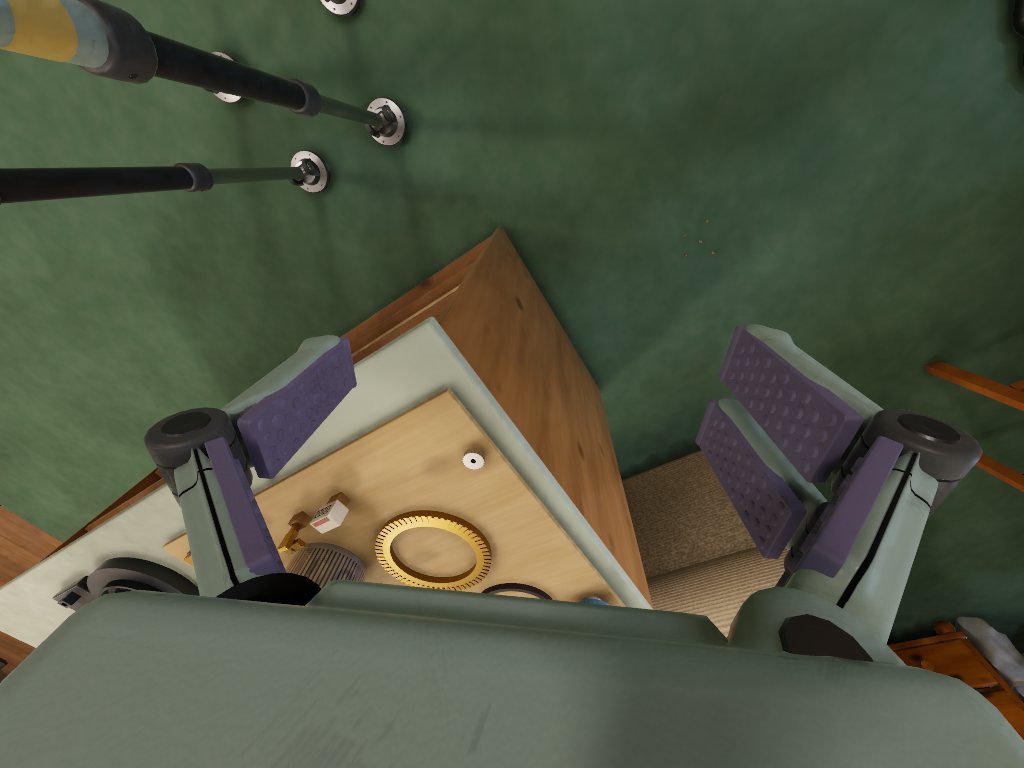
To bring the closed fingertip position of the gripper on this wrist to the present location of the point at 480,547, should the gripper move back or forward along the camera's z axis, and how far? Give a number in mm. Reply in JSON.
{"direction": "forward", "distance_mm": 400}

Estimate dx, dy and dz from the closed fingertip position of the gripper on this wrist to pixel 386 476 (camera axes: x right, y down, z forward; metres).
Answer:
(-0.164, 0.120, 0.358)

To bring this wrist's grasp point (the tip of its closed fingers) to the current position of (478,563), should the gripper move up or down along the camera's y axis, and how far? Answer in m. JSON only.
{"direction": "down", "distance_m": 0.257}

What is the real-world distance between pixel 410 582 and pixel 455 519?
0.519 ft

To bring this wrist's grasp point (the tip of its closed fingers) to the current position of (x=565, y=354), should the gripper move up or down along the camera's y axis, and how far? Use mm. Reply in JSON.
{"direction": "up", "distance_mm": 75}

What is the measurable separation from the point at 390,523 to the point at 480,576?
0.154 m

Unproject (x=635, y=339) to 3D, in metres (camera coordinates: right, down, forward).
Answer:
(0.380, -0.137, 1.194)

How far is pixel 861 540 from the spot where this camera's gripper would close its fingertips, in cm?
9.2

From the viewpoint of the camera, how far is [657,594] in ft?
3.245

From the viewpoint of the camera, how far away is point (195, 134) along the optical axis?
99.6cm

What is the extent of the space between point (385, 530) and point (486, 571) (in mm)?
154

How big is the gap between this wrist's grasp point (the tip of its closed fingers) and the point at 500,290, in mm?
620

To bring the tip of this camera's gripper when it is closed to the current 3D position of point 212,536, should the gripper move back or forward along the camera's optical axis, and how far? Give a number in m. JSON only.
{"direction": "back", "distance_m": 0.066}

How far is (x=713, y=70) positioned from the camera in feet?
2.834

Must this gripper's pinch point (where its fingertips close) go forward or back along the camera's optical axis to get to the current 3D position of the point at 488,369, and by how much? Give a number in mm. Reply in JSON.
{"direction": "forward", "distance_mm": 360}

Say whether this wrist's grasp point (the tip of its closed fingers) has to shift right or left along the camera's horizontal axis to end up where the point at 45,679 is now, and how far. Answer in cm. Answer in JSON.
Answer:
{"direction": "left", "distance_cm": 4.3}

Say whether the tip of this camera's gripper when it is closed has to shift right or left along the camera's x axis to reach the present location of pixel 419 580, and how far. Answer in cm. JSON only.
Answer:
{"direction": "left", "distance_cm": 14.4}

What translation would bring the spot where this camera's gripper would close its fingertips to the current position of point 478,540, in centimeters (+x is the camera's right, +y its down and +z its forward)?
(-5.1, 21.4, 39.2)

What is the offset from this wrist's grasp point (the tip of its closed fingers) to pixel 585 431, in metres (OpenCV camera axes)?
(0.149, 0.104, 0.689)

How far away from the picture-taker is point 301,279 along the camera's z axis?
46.07 inches
